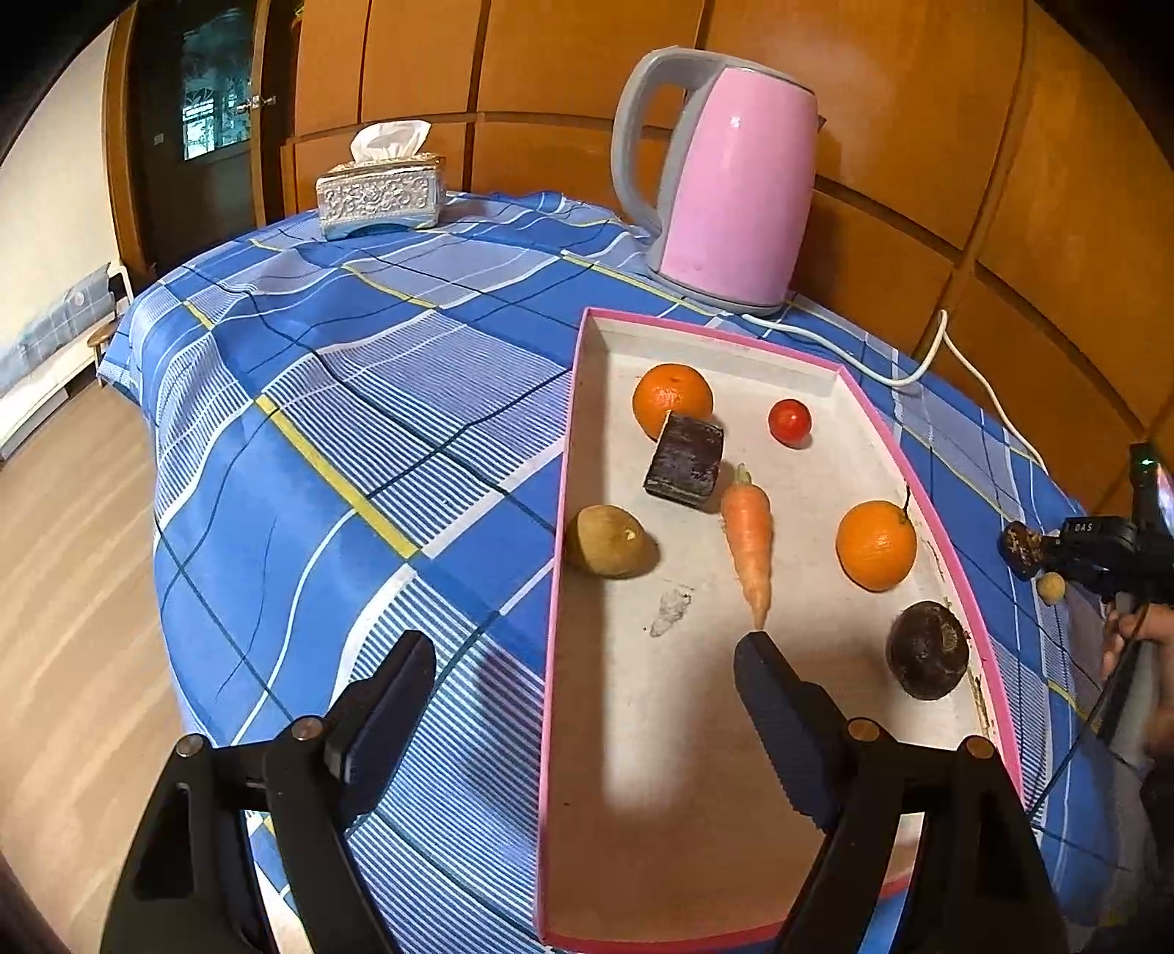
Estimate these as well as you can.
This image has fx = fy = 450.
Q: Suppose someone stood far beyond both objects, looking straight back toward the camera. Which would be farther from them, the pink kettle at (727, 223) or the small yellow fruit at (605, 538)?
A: the small yellow fruit
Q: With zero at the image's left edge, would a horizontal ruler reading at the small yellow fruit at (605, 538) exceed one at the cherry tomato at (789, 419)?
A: no
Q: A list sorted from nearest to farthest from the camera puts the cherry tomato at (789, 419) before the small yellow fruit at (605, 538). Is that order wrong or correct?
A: wrong
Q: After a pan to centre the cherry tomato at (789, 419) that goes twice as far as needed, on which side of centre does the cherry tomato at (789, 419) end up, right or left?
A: left
